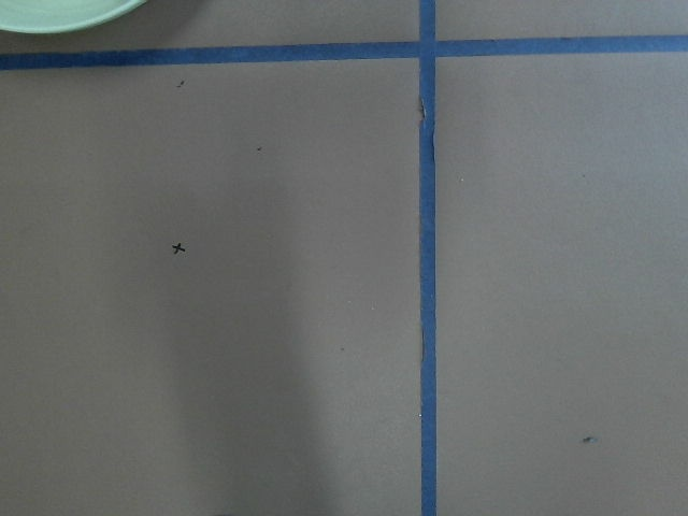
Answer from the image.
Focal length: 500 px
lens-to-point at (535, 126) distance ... 13 inches
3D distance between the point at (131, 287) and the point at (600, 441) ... 13 inches
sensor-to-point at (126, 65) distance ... 13 inches
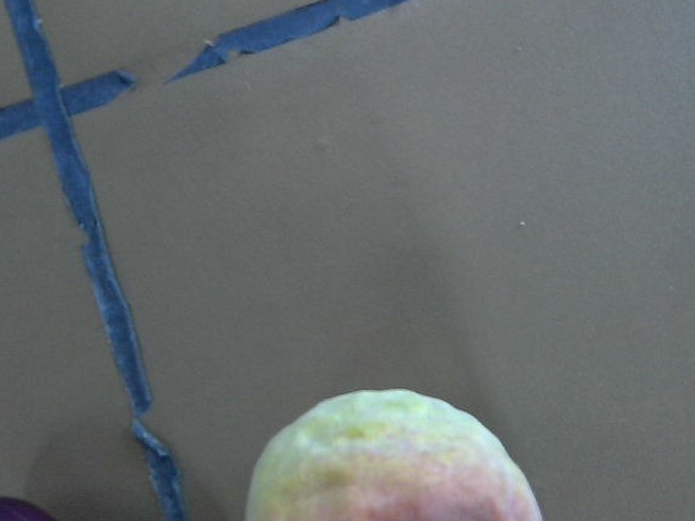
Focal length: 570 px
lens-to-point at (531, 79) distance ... 7 inches
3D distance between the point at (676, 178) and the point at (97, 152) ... 8 inches
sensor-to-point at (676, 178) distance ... 7 inches
